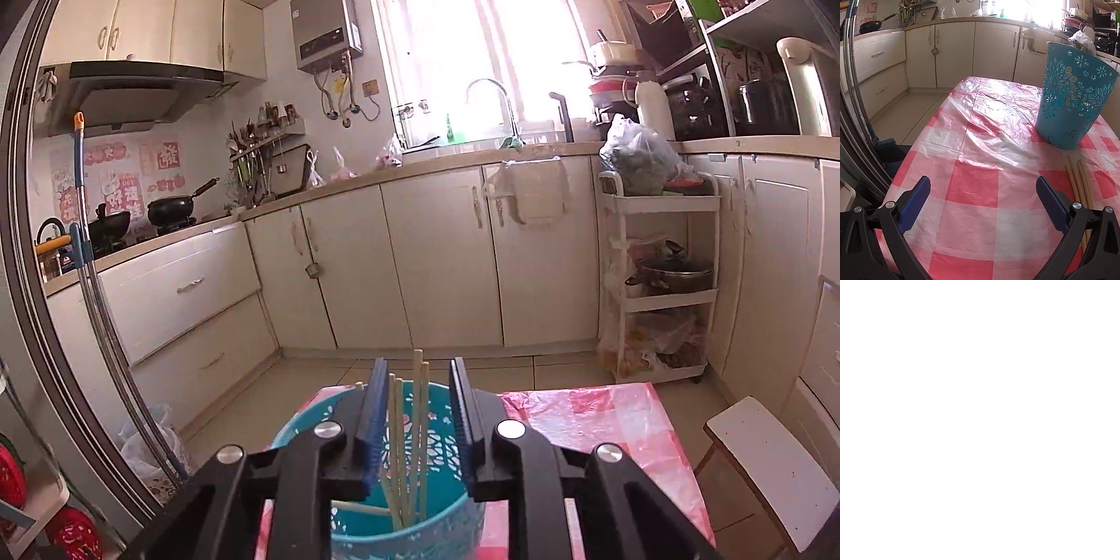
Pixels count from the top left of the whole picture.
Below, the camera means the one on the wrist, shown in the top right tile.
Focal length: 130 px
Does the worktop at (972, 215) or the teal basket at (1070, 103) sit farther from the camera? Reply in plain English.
When the worktop at (972, 215) and the teal basket at (1070, 103) are compared by camera distance, the farther is the teal basket.
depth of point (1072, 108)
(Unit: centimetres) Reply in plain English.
Seen from the camera, point (1072, 108) lies at a depth of 14.7 centimetres.
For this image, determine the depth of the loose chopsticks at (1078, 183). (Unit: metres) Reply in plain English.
Measured from the camera, the loose chopsticks at (1078, 183) is 0.141 metres away.
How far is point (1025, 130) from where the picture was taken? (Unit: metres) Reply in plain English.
Along the camera's viewing axis, point (1025, 130) is 0.227 metres out.
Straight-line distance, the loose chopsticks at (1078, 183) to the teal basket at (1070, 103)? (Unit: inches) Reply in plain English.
The straight-line distance between the loose chopsticks at (1078, 183) and the teal basket at (1070, 103) is 4.4 inches.
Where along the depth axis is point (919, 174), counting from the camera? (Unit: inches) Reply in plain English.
Relative to the camera, point (919, 174) sits at a depth of 5.6 inches.
